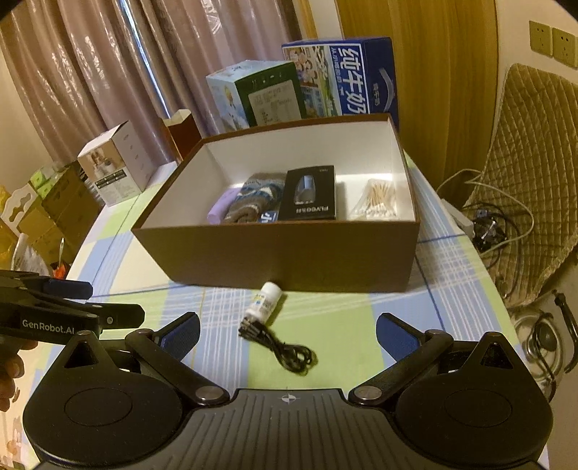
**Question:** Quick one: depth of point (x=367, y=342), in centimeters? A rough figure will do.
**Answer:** 27 centimeters.

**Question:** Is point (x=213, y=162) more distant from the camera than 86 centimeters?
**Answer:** No.

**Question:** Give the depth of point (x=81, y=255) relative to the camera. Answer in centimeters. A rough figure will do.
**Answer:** 53 centimeters.

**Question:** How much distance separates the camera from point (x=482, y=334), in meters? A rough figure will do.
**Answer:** 0.23 meters.

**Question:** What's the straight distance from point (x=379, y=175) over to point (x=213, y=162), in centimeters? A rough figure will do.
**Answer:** 31 centimeters.

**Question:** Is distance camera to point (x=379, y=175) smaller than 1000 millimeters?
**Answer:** Yes.

